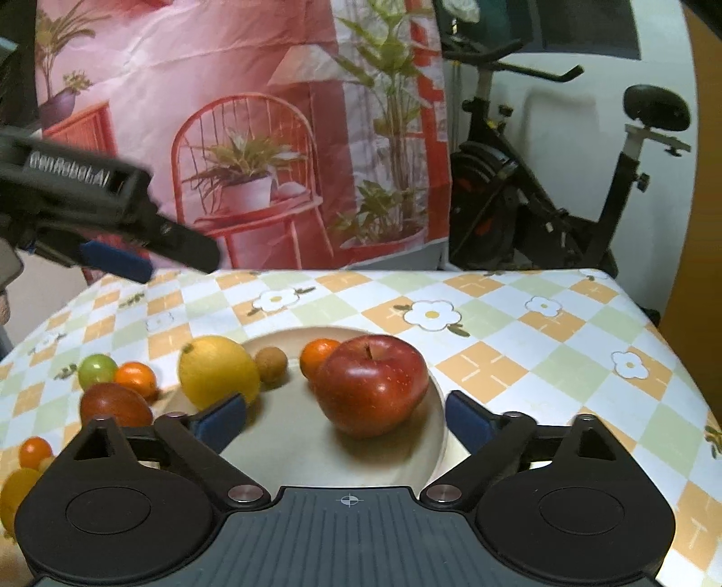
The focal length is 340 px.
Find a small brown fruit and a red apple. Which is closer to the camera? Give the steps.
Small brown fruit: at (271, 361), depth ≈ 25.0 cm
Red apple: at (374, 383), depth ≈ 17.4 cm
Compare the depths: 17.4 < 25.0
Closer: red apple
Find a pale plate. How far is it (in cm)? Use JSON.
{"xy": [293, 452], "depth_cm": 20.2}
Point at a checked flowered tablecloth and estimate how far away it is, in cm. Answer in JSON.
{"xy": [496, 370], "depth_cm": 24.6}
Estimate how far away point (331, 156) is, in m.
0.914
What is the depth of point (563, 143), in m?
0.949
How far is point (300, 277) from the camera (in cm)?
43.8
